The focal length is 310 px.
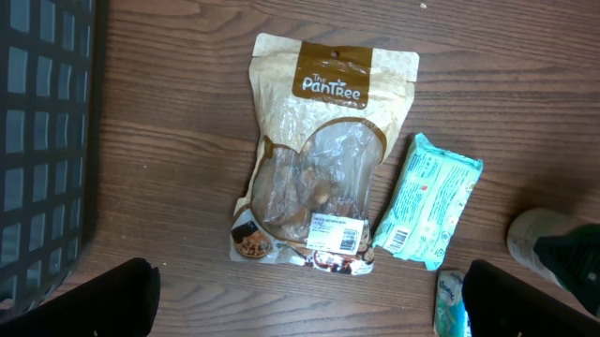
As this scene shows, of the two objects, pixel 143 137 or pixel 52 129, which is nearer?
pixel 52 129

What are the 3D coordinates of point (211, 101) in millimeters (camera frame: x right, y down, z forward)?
(-91, -68, 306)

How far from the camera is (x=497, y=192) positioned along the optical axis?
1.071 ft

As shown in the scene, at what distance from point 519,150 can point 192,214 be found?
354 mm

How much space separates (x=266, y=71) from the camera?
283 mm

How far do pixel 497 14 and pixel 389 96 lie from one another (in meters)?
0.148

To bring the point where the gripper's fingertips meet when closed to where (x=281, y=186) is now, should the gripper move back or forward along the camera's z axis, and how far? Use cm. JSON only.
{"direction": "forward", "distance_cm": 19.2}

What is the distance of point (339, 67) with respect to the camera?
286 mm

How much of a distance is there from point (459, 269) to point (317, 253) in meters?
0.167

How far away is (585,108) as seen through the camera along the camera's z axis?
1.046ft

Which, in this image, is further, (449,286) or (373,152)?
(449,286)

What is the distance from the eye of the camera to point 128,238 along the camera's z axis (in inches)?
12.62

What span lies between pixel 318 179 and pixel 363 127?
0.210 feet

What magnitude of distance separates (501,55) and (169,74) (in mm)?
338

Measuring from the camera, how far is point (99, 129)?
1.004 feet

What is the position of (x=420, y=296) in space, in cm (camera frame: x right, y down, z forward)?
(13.3, 14.2, 33.8)

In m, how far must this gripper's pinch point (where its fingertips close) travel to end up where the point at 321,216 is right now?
0.192

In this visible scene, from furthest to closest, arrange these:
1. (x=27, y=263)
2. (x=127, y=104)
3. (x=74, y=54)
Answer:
1. (x=127, y=104)
2. (x=74, y=54)
3. (x=27, y=263)

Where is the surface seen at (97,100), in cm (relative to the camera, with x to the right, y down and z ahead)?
(-20.0, -6.7, 29.5)

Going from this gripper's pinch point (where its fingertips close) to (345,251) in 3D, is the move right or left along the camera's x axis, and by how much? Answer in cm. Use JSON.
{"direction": "right", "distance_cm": 4.3}

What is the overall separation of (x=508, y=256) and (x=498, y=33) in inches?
9.47

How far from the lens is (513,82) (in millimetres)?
314

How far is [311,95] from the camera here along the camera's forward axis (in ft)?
0.910

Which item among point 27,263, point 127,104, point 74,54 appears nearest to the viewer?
point 27,263

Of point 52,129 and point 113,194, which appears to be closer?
point 52,129

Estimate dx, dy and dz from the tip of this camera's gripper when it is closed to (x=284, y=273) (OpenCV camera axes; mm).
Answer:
(-18, 80, 235)

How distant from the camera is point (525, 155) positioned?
323 millimetres
